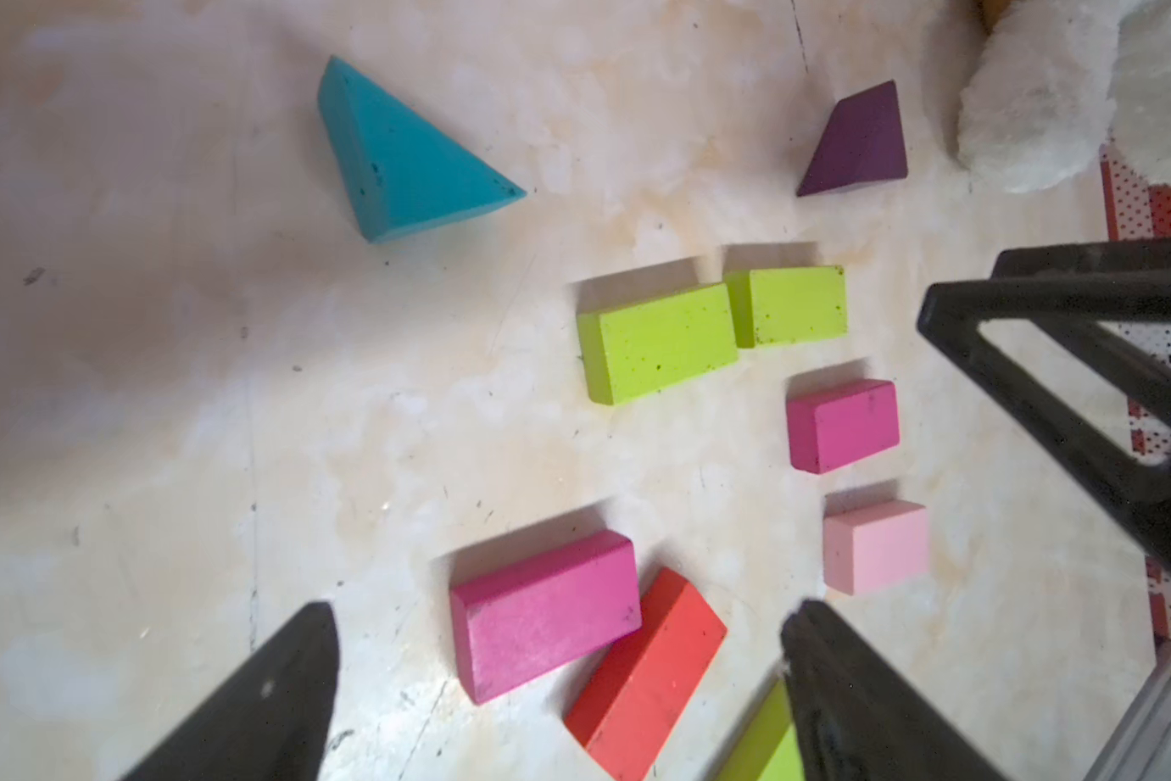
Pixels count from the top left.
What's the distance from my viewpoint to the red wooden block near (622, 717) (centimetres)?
The red wooden block near (622, 717) sits about 19.0 cm away.
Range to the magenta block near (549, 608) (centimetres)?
About 17.6 cm.
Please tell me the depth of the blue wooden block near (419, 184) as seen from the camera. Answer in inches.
Roughly 5.7 in.
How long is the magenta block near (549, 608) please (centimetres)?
around 6.2 cm
